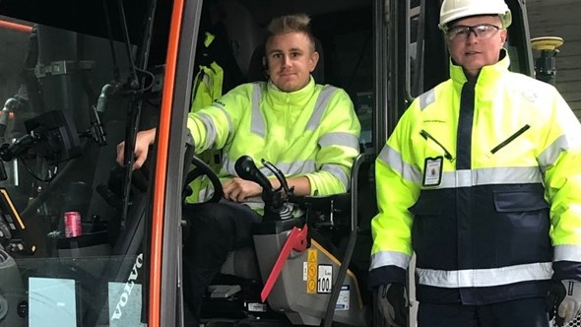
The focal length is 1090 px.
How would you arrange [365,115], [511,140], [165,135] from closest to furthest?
1. [165,135]
2. [511,140]
3. [365,115]

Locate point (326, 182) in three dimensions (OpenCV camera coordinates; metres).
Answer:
(0.12, 0.07, 3.81)

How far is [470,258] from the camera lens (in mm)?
3522

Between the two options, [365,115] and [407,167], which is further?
[365,115]

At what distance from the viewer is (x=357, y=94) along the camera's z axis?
178 inches

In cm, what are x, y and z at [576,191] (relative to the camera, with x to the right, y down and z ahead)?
(88, 9, 347)

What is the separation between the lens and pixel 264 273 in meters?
3.77

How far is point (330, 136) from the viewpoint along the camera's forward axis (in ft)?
12.9

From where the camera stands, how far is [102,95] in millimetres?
3583

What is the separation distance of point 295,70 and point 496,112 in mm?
835

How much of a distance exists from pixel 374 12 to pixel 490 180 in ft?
2.39

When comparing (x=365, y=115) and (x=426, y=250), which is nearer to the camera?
(x=426, y=250)

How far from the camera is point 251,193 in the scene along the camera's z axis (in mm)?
3761

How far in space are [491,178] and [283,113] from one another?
90 cm

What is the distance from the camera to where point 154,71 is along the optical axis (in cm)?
340

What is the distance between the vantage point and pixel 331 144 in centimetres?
393

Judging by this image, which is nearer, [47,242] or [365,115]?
[47,242]

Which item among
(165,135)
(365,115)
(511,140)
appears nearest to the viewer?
(165,135)

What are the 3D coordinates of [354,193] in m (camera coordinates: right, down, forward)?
(0.22, 0.10, 3.81)

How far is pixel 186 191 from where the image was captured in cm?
390

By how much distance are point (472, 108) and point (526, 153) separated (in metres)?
0.23

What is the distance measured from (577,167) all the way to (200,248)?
123 centimetres

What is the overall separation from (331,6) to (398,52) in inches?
26.1
